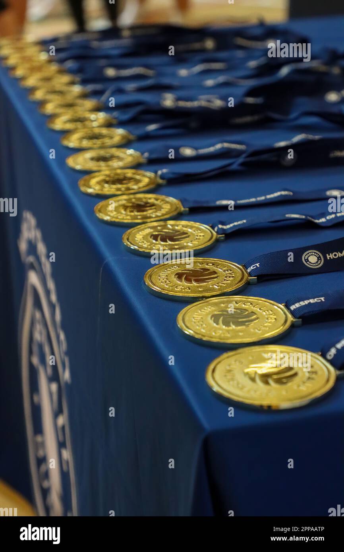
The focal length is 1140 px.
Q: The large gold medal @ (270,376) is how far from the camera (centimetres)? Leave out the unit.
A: 60.5
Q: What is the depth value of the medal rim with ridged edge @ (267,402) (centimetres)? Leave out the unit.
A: 58.1
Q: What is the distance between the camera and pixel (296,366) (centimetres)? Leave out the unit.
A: 61.4
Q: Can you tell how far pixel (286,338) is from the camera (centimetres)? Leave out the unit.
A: 65.2
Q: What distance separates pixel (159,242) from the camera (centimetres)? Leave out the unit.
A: 78.6
